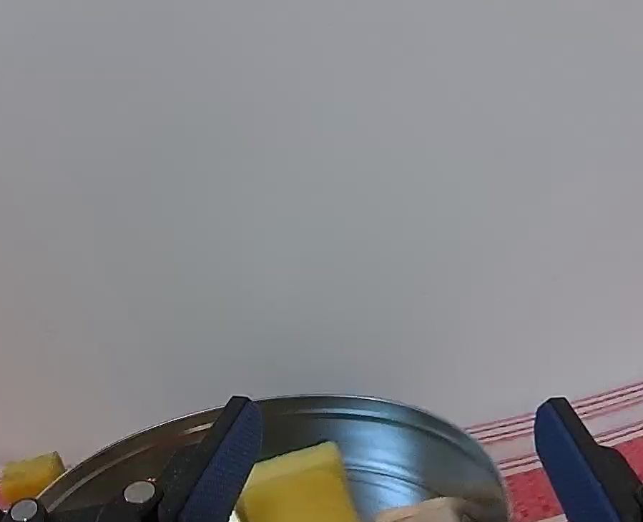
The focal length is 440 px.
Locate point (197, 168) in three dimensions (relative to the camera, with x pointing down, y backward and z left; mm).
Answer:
(-66, -305, 90)

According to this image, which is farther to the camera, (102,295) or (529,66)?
(102,295)

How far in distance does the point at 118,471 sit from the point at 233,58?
0.986 ft

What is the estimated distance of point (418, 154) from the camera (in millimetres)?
290

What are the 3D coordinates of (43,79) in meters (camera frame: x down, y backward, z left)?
(-0.156, -0.303, 0.247)

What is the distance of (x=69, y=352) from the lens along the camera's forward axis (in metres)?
0.33

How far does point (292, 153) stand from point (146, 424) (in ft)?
0.81

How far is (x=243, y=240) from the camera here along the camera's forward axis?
0.31 m

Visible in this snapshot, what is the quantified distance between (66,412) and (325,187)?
1.000 ft

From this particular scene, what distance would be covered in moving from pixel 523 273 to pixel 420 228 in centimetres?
8.3

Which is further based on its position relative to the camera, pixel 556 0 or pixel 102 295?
pixel 102 295

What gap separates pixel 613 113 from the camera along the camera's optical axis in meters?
0.27

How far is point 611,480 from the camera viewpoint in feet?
0.21

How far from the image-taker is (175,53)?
29.3 cm

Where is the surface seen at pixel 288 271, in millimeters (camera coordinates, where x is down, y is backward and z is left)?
(7, -309, 23)

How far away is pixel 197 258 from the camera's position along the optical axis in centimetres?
31.3

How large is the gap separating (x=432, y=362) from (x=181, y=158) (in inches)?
9.29

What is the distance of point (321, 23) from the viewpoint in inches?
11.06

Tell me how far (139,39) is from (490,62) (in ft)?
0.87

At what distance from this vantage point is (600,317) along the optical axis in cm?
29.2
